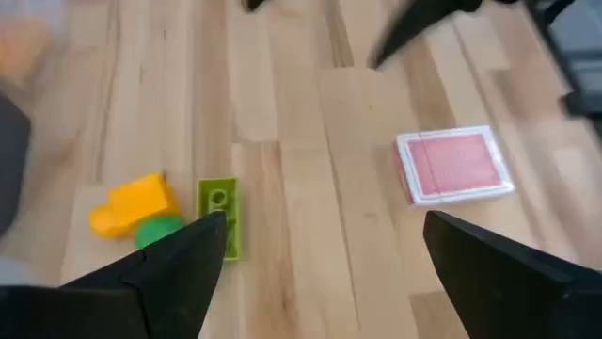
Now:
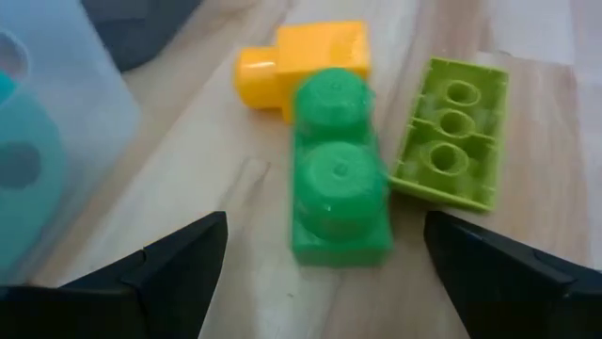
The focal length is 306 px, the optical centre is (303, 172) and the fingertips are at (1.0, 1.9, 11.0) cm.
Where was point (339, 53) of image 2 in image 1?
[151, 202]
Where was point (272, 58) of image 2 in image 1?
[113, 215]
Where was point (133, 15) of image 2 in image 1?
out of view
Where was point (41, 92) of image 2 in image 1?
out of view
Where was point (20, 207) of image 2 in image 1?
out of view
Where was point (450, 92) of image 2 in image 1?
[214, 198]
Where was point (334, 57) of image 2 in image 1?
[148, 206]
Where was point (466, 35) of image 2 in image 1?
[223, 133]
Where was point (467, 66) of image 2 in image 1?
[219, 180]
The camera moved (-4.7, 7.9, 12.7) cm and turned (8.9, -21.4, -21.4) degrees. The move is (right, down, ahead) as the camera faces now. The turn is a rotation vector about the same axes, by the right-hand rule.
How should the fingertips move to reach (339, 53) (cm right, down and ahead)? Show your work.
Match in image 1: (151, 202)
Lens distortion: small
With the camera's turn undone = (151, 202) rotated by (-8.9, 21.4, 21.4) degrees = (264, 212)
Disparity in y = 212 − 53 = 159 px
Pixels from centre = 212 − 172 = 40 px
Depth = (focal length × move down − pixels from centre × move ahead) ÷ disparity = (306 × 7.9 − 40 × 12.7) ÷ 159 = (2417.4 − 508) ÷ 159 = 1909.4 ÷ 159 = 12.0 cm
Right of the camera = (x − centre x) × depth ÷ focal length = (339 − 303) × 12.0 ÷ 306 = 1.4 cm
Down from the camera = (y − centre y) × depth ÷ focal length = (53 − 172) × 12.0 ÷ 306 = -4.7 cm
From the fingertips = (right, down, depth) − fingertips = (1.4, -4.7, 12.0) − (1.0, 1.9, 11.0) = (0.4, -6.6, 1.0) cm
Is that point where the fingertips would close? no
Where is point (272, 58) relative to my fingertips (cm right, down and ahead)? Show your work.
Match in image 1: (113, 215)
Lens distortion: small
With the camera's turn undone = (113, 215) rotated by (-8.9, 21.4, 21.4) degrees = (233, 210)
Disparity in y = 210 − 58 = 152 px
Pixels from centre = 210 − 172 = 38 px
Depth = (focal length × move down − pixels from centre × move ahead) ÷ disparity = (306 × 7.9 − 38 × 12.7) ÷ 152 = (2417.4 − 482.6) ÷ 152 = 1934.8 ÷ 152 = 12.7 cm
Right of the camera = (x − centre x) × depth ÷ focal length = (272 − 303) × 12.7 ÷ 306 = -1.3 cm
Down from the camera = (y − centre y) × depth ÷ focal length = (58 − 172) × 12.7 ÷ 306 = -4.7 cm
From the fingertips = (right, down, depth) − fingertips = (-1.3, -4.7, 12.7) − (1.0, 1.9, 11.0) = (-2.3, -6.6, 1.7) cm
Is that point where the fingertips would close? no
